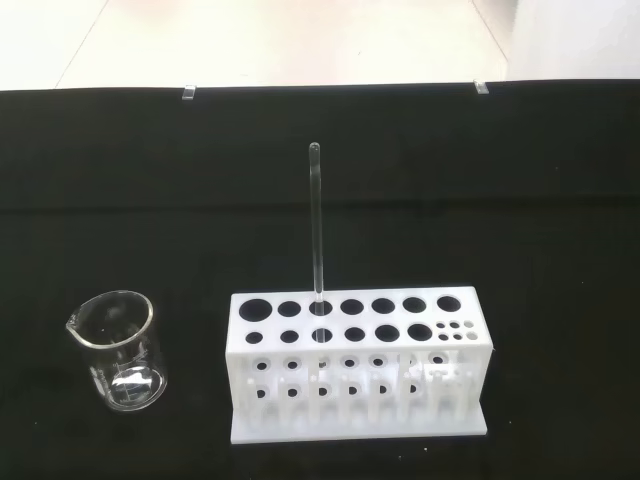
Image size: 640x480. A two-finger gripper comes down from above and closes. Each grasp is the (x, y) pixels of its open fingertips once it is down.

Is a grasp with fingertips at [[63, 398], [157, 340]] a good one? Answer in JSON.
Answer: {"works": false, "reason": "finger_hits_object"}

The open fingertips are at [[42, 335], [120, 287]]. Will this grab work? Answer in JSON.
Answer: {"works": false, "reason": "misses"}

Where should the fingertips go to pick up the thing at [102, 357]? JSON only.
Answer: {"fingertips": [[65, 358], [167, 322]]}

